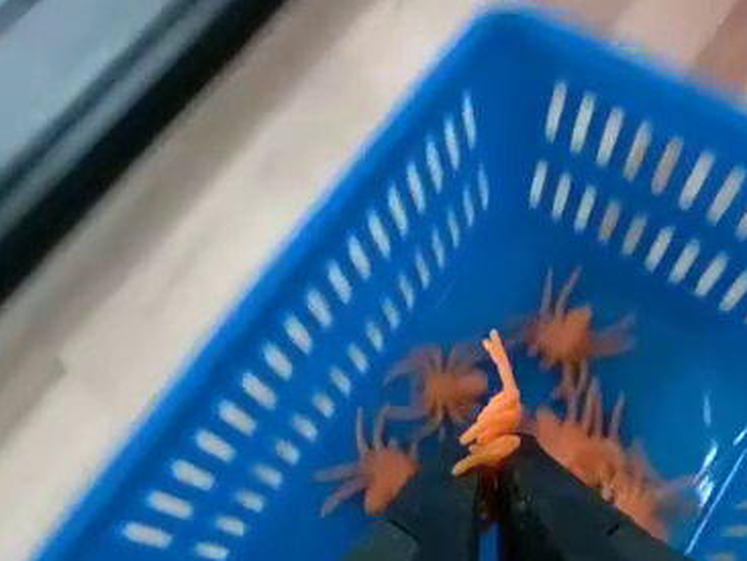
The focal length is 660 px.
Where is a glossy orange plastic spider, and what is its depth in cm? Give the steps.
Location: (556, 335)
Edge pixels: (540, 304), (611, 355)
Span in pixels = √((611 - 540)² + (355 - 304)²) = 87 px
True span ≈ 2.2 cm
Depth = focal length × true span / span in pixels = 660 × 2.2 / 87 = 16.7 cm
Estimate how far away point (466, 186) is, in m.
0.164
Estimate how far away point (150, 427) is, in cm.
11.8
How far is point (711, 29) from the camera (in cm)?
20.2
